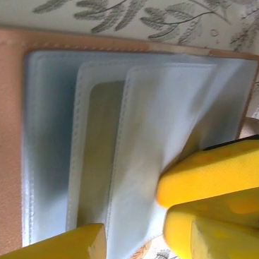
Is the open card holder at (0, 142) inside 4.2 centimeters of the manipulator's finger tips? No
